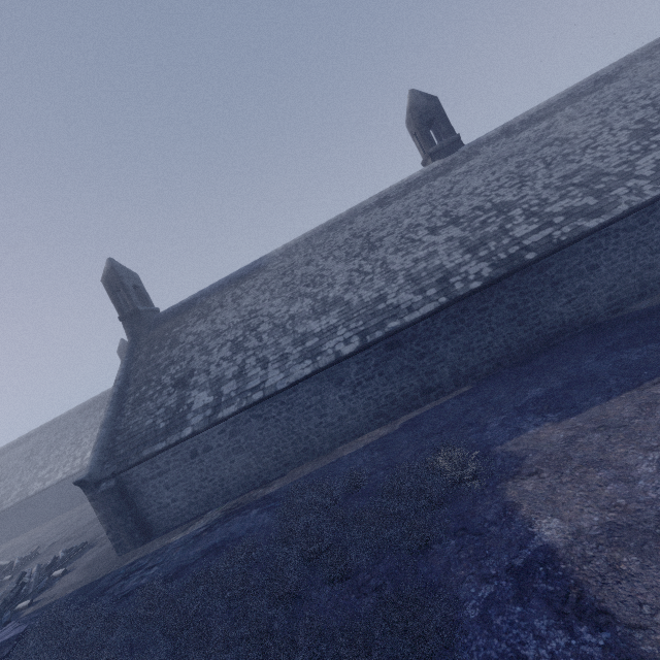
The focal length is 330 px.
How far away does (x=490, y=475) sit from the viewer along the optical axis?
6223mm

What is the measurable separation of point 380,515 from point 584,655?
3362 millimetres

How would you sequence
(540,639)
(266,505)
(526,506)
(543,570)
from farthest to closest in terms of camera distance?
(266,505)
(526,506)
(543,570)
(540,639)

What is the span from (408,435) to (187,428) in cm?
808

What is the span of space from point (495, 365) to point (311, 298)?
7.52 m

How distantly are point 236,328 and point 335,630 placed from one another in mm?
12109

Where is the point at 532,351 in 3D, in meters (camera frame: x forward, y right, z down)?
(11.21, 6.88, 0.72)

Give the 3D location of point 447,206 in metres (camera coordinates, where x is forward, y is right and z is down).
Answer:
(14.68, 5.21, -5.48)

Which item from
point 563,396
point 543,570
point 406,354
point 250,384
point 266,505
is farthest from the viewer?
point 250,384

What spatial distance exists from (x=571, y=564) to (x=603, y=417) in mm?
3477

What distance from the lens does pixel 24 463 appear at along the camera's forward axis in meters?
34.1

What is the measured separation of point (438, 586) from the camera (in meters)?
4.72

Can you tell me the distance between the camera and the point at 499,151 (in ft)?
52.7

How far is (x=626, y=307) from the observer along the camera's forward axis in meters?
10.9

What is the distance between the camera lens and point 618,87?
50.2 ft

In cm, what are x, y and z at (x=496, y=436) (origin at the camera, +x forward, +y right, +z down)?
(758, 382, 245)

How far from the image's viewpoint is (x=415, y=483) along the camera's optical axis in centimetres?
646

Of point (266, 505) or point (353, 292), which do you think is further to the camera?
point (353, 292)

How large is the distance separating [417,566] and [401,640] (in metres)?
1.36

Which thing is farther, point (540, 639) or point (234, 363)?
point (234, 363)

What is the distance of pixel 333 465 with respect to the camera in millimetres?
10570

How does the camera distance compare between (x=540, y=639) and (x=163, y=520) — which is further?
(x=163, y=520)

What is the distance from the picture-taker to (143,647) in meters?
6.41
